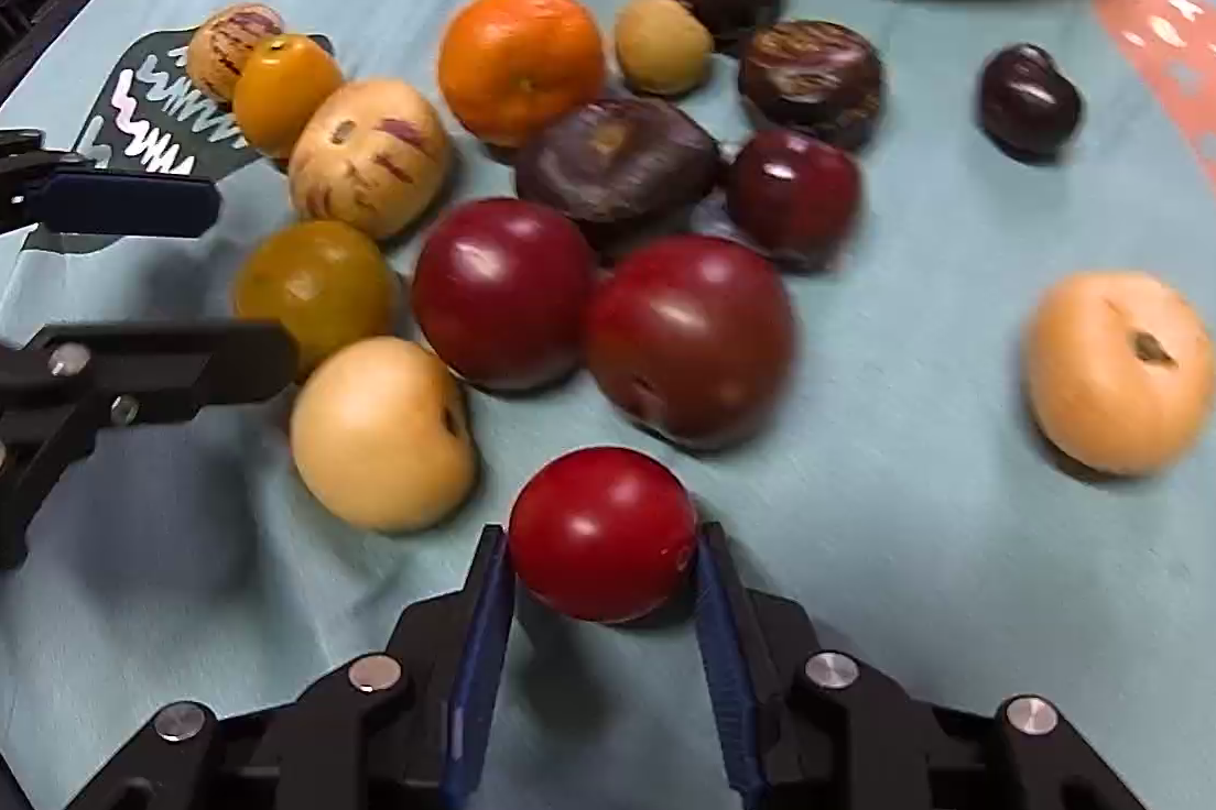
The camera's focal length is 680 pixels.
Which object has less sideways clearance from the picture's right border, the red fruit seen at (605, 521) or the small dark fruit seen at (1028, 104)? the small dark fruit
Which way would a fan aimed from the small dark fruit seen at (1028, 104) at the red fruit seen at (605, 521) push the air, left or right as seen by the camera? left
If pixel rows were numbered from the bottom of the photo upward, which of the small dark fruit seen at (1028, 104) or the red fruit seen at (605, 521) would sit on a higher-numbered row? the small dark fruit
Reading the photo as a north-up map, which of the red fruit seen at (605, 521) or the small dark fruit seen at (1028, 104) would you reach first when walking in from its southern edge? the red fruit
